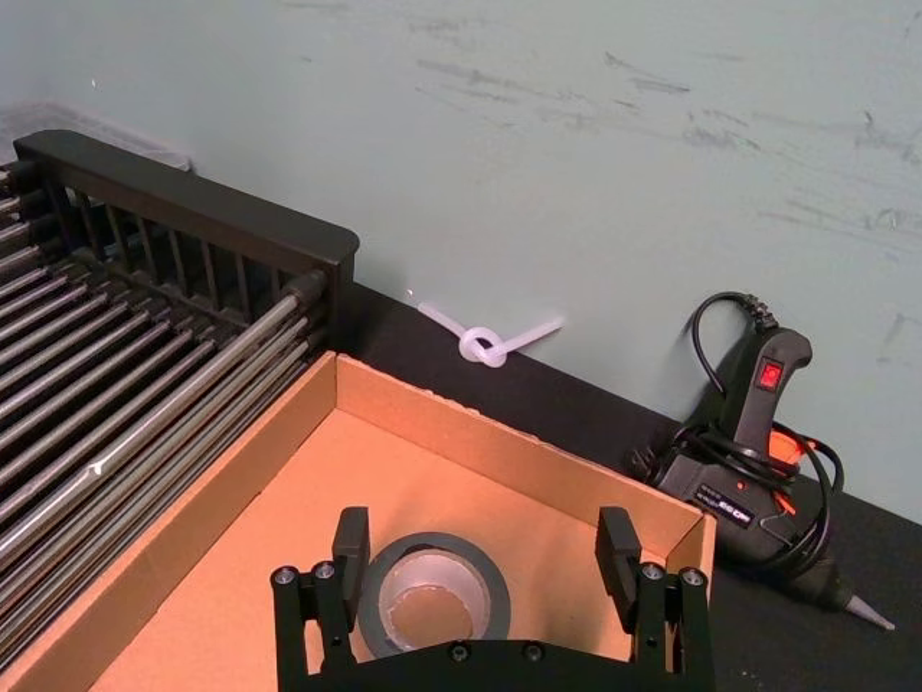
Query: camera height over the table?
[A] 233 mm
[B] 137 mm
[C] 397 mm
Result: A
